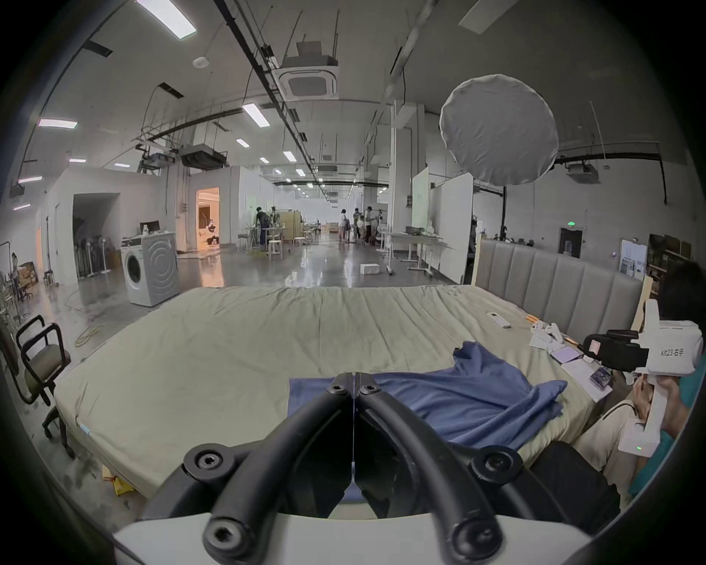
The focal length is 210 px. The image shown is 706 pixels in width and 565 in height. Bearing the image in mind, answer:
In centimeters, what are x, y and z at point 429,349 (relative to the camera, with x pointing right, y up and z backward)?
(24.7, -21.5, -62.9)

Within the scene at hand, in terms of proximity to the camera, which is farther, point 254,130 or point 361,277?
point 254,130

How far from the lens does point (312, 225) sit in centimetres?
729.4

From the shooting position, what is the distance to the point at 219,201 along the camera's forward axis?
19.792 feet

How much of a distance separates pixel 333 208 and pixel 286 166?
2594 millimetres

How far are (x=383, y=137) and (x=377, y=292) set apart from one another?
753.2 centimetres

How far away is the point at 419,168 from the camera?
5.70 meters

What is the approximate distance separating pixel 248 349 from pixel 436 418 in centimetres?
55.3

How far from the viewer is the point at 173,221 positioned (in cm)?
517.5

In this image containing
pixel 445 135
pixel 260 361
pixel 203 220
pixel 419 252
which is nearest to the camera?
pixel 260 361

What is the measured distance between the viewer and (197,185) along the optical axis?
18.684ft

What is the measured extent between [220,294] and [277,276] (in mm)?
2465

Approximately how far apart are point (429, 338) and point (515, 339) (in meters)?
0.38

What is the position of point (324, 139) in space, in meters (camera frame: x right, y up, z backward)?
(-1.206, 5.934, -7.287)

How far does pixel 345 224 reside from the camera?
7467mm

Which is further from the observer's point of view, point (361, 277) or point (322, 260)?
point (322, 260)

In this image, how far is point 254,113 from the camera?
3.17 meters

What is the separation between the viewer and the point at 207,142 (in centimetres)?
492.4

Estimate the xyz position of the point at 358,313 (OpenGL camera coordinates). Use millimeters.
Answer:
(23, -130, -891)

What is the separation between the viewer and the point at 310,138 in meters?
7.23

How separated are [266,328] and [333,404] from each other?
2.365 feet

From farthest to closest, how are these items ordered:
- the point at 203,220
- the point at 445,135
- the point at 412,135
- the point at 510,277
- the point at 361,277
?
the point at 203,220
the point at 412,135
the point at 361,277
the point at 445,135
the point at 510,277

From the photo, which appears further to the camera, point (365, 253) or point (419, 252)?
point (365, 253)
